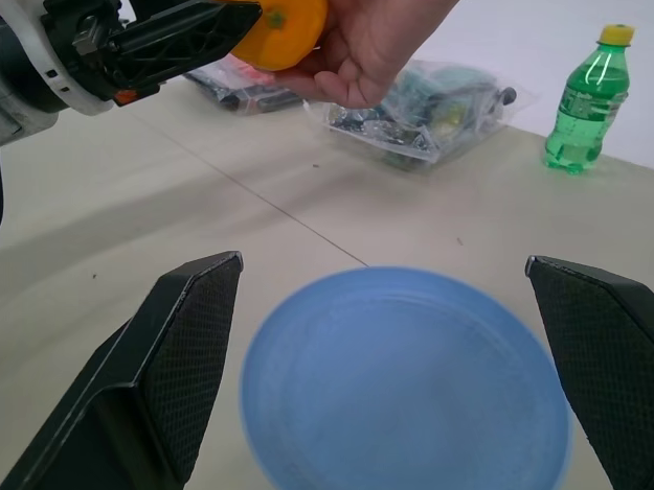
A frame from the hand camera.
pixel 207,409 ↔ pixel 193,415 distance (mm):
7
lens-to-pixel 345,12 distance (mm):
245
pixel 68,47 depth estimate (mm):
208
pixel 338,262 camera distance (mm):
381
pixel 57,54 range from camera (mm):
210
